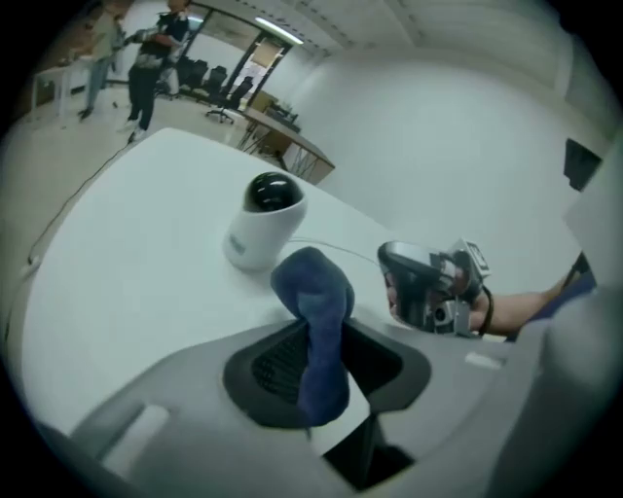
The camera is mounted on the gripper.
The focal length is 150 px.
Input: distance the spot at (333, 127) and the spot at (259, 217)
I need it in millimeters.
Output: Around 2052 mm.
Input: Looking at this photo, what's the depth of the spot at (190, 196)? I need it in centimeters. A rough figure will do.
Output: Around 17 cm.
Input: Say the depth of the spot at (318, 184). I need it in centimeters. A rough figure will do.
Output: Around 159 cm.
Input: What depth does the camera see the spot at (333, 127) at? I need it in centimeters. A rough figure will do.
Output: Around 153 cm.
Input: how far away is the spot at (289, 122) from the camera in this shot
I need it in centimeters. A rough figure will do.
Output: Around 203 cm.
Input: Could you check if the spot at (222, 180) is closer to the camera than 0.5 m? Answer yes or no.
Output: Yes.
